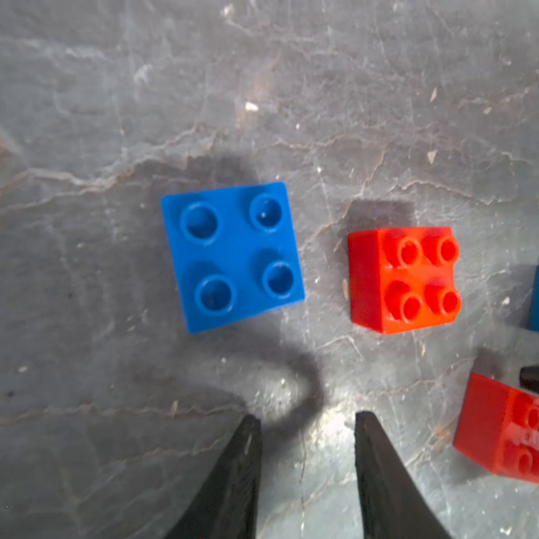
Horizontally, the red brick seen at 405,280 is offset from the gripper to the right.
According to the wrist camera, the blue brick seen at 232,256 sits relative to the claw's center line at 2.2 inches up.
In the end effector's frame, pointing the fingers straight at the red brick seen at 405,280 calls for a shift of 1.3 inches right and 1.5 inches up.
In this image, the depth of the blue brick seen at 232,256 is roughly 2.9 inches.
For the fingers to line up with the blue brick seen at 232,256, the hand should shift 0.7 inches left.
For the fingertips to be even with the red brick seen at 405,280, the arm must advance 0.9 inches.
